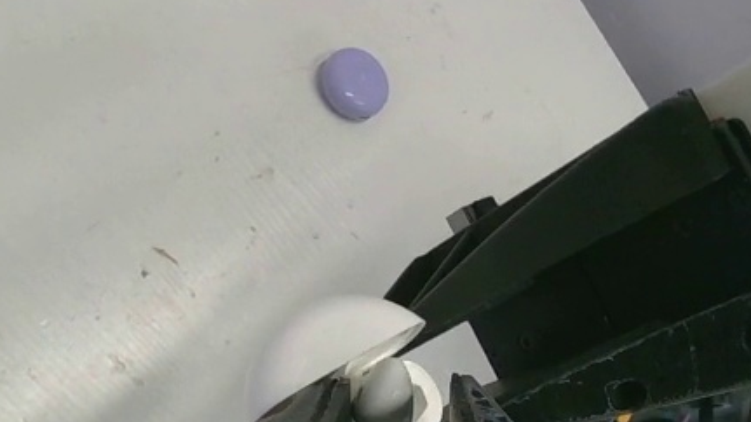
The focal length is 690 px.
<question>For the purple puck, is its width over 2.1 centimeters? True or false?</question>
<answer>true</answer>
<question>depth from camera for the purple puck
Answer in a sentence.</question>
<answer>Relative to the camera, the purple puck sits at a depth of 46.2 centimeters.</answer>
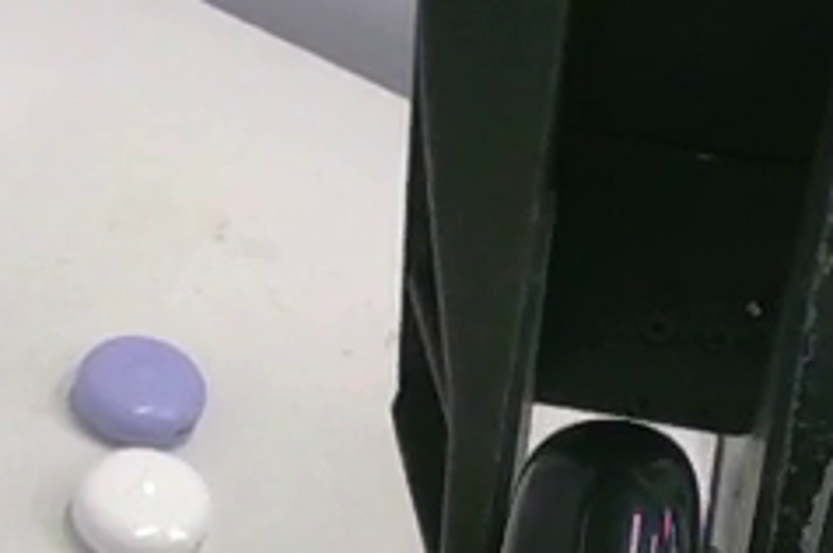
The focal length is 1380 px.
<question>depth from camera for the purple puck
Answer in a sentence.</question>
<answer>Relative to the camera, the purple puck sits at a depth of 52.8 centimeters.</answer>
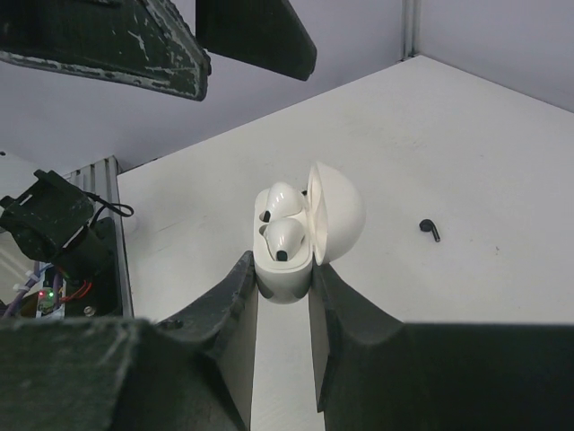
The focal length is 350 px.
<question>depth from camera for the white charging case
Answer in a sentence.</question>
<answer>Relative to the camera, the white charging case sits at a depth of 11.5 centimeters.</answer>
